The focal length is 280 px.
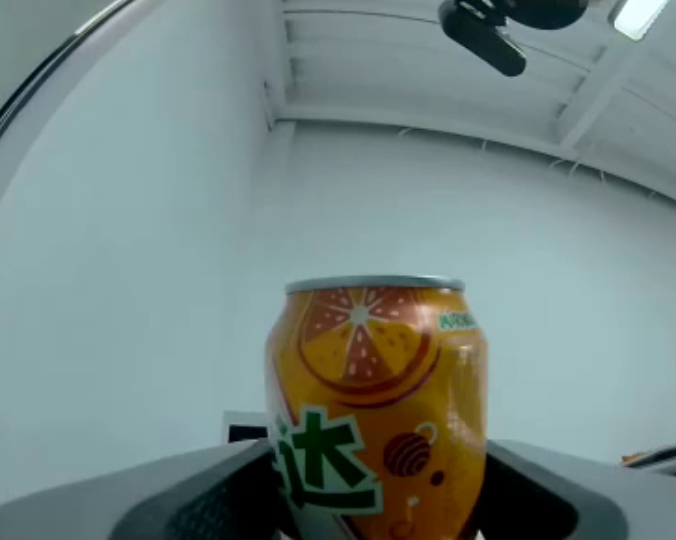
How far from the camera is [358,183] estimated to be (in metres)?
1.659

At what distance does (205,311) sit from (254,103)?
3.819ft

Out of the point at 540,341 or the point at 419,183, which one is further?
the point at 419,183

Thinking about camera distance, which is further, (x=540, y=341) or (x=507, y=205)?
(x=507, y=205)

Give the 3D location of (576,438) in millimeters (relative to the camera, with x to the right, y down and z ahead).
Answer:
(1340, 948, 1093)

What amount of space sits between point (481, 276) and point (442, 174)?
0.714 metres

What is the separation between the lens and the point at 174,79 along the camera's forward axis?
78.3 cm

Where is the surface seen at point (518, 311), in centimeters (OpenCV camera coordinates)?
(100.6, 22.3, 136.7)

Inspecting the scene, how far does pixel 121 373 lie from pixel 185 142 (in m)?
0.764

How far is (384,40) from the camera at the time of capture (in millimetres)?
1380

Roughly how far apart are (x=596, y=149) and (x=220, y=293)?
2749mm

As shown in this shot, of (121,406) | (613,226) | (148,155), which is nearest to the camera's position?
(121,406)

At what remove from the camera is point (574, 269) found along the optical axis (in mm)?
1456

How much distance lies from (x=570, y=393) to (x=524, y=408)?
0.346 meters

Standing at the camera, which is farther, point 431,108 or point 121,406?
point 431,108

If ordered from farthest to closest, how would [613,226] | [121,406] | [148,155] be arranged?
[613,226] → [148,155] → [121,406]

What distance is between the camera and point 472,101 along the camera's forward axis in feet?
5.362

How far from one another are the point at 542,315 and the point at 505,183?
921mm

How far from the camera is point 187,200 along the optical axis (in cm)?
96.0

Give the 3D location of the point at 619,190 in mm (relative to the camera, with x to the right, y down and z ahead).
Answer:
(2376, -754, 1709)

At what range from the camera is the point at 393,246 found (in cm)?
150.6

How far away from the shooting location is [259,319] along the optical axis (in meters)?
1.331

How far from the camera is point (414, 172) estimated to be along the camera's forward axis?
66.70 inches
